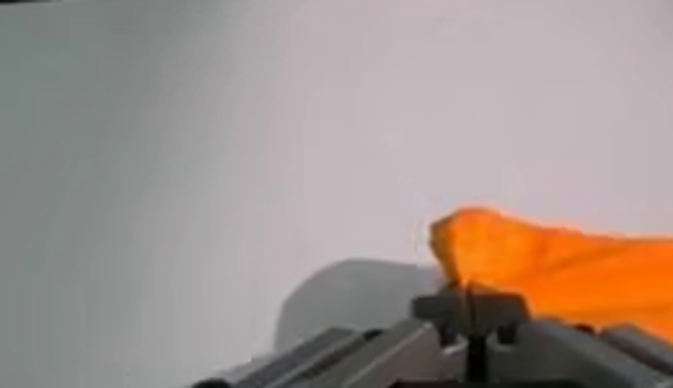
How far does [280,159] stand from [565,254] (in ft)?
0.378

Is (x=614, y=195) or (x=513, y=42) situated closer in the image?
(x=614, y=195)

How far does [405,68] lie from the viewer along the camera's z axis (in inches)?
14.62

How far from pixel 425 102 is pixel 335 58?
0.190ft

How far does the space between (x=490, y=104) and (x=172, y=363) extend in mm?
162

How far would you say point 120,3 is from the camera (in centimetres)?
45.4

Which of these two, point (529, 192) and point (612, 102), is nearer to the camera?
point (529, 192)

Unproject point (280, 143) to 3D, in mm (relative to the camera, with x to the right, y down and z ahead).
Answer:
(-21, -20, 337)

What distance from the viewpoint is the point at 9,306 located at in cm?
28.5

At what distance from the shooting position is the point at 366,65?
1.237 ft

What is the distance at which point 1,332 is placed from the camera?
27.6 centimetres

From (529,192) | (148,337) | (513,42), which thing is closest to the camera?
(148,337)

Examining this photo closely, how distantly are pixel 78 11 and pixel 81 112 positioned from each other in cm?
10.2

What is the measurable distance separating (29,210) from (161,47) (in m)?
0.119

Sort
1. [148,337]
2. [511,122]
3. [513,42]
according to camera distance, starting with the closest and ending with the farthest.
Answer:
1. [148,337]
2. [511,122]
3. [513,42]

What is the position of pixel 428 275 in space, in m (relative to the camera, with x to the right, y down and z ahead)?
(0.030, 0.025, 0.273)

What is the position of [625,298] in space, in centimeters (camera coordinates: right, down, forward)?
(9.0, 3.3, 26.2)

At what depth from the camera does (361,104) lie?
0.353m

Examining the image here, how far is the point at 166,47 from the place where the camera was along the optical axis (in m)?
0.409

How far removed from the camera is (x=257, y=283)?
0.279 m

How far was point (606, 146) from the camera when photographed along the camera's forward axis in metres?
0.313

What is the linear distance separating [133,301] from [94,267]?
2.4 centimetres

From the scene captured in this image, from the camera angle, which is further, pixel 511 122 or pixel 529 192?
pixel 511 122
